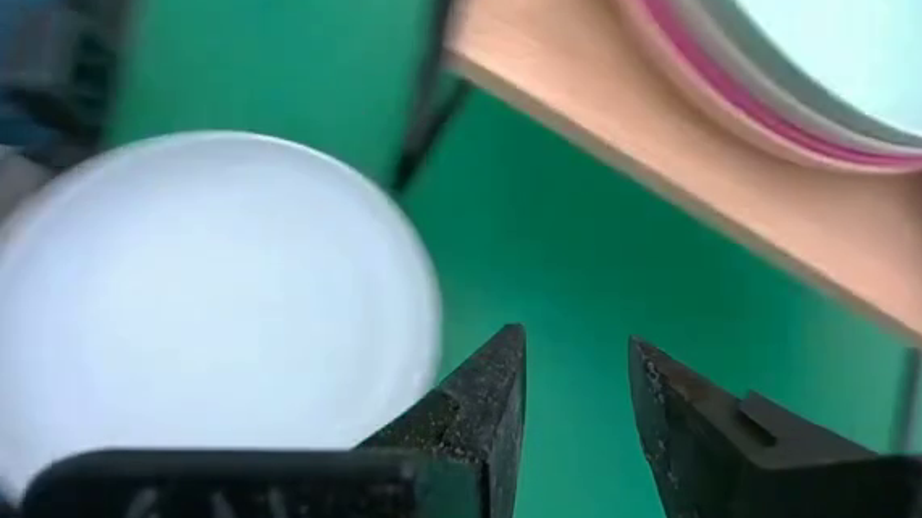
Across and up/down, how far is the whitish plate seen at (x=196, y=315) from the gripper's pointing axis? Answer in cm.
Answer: Go 17.3 cm left and 6.5 cm down.
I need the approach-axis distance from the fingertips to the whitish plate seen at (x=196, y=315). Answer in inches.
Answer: 5.4 in ahead.
